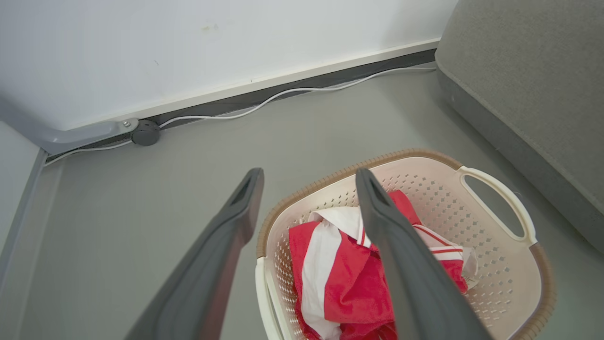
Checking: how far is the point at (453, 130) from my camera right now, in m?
0.486 meters.

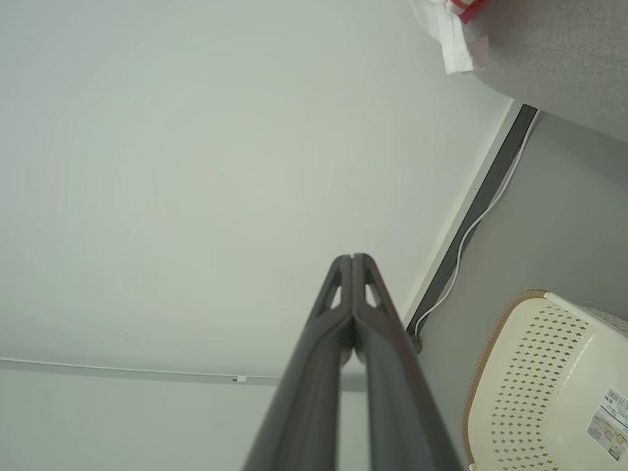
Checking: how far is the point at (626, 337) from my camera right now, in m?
0.281 meters.

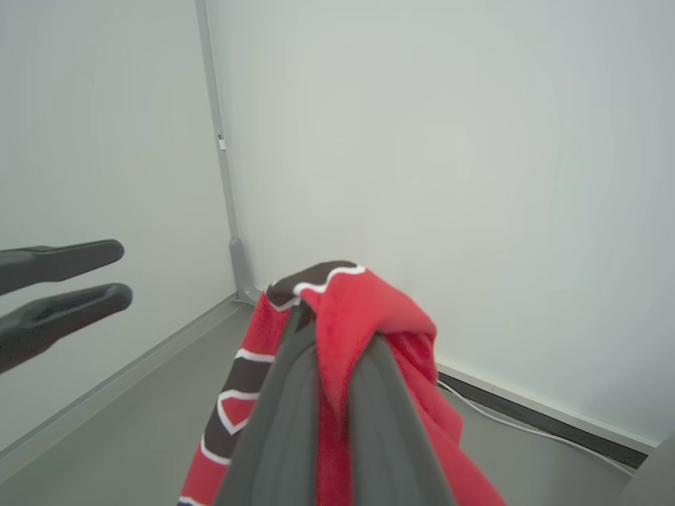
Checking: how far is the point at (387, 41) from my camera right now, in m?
0.512 meters.

